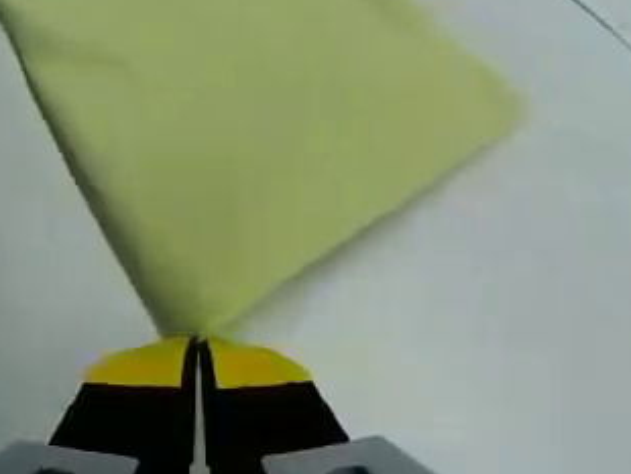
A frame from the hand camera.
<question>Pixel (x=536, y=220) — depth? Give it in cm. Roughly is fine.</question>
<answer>About 19 cm</answer>
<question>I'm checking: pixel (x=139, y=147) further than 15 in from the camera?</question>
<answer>No</answer>
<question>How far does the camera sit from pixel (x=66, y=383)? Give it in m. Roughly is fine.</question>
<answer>About 0.12 m</answer>
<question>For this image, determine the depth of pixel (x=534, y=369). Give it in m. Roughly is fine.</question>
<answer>About 0.15 m</answer>
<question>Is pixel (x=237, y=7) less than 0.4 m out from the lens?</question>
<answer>Yes</answer>
